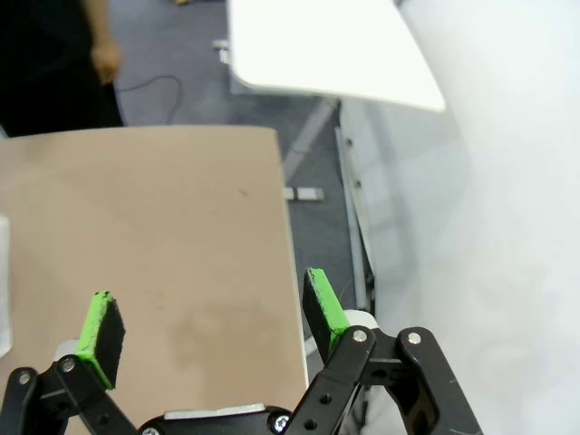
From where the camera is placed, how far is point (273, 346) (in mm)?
504

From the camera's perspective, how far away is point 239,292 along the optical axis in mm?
523

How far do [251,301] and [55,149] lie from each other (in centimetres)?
49.5

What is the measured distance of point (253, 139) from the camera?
2.036 ft

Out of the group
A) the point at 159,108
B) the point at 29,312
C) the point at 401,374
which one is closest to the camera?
the point at 401,374

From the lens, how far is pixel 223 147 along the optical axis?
1.978 feet

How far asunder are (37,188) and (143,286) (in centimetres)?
30.6

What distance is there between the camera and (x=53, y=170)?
1.711ft

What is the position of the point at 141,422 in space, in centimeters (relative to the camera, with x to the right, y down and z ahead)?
(-23.6, 31.5, 41.9)

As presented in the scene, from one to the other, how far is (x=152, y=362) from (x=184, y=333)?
7.2cm

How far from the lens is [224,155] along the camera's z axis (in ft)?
1.962

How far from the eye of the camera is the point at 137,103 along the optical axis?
5.373 feet

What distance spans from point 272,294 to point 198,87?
158.4 centimetres

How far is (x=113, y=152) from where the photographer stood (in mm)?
559

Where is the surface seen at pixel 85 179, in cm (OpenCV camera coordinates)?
(-38.3, -8.3, 53.1)

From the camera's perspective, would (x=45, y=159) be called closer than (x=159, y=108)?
Yes

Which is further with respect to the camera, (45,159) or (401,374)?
(45,159)

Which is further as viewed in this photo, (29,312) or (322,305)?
(29,312)

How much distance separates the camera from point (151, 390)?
0.441 m

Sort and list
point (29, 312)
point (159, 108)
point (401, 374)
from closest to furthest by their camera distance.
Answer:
point (401, 374) < point (29, 312) < point (159, 108)

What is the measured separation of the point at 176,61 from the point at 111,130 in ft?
4.917

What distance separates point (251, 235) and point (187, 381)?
0.876ft

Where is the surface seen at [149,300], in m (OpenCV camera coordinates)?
(-0.226, 0.123, 0.489)
